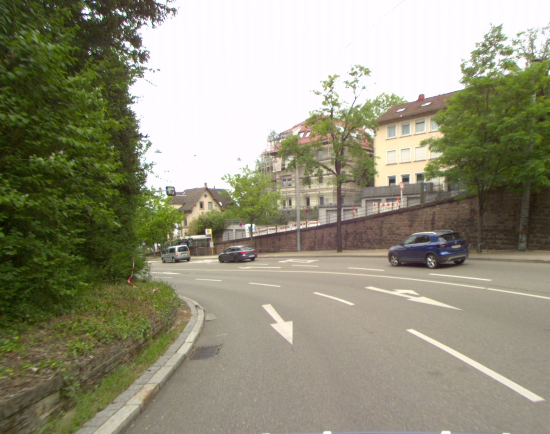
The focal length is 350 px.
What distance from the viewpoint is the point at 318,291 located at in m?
12.6

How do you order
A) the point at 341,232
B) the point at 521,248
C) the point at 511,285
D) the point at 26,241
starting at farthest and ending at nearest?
the point at 341,232 → the point at 521,248 → the point at 511,285 → the point at 26,241

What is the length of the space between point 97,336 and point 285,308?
5.77m

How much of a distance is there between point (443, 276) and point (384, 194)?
27316 mm

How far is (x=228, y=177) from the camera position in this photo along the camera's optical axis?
36.5 metres

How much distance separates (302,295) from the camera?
12.2 m

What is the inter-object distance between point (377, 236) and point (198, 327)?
21959mm

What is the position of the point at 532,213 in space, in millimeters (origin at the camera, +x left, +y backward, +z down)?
(-13366, -16485, -254)

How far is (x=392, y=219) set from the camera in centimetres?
2666

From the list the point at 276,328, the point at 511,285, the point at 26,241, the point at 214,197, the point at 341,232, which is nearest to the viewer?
the point at 26,241

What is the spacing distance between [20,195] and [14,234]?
38.0 inches

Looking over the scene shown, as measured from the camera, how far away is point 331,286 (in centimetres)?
1345

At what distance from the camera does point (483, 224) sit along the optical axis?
666 inches

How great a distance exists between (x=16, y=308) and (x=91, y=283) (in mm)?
2874

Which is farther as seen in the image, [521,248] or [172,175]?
[521,248]

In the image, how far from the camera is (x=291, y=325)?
7852mm

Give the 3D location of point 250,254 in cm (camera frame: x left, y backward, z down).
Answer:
(180, -3034, 332)

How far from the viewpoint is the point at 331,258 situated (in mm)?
24771

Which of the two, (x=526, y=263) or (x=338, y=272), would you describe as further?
(x=338, y=272)

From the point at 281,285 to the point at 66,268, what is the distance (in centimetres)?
1118

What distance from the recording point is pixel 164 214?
173ft

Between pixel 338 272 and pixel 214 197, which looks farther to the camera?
pixel 214 197

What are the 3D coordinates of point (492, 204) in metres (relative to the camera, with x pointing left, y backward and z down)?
(-12.74, -18.95, -0.80)
